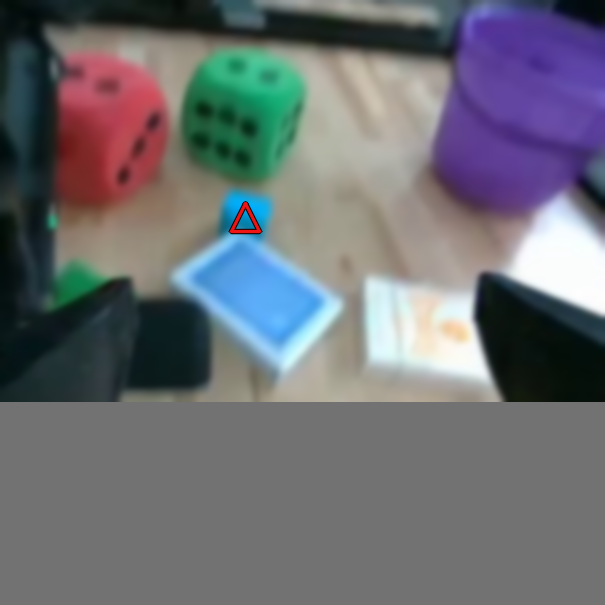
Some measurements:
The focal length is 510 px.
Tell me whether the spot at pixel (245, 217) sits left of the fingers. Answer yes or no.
yes

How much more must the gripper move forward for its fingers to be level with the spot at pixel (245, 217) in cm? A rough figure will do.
23cm along the approach axis.

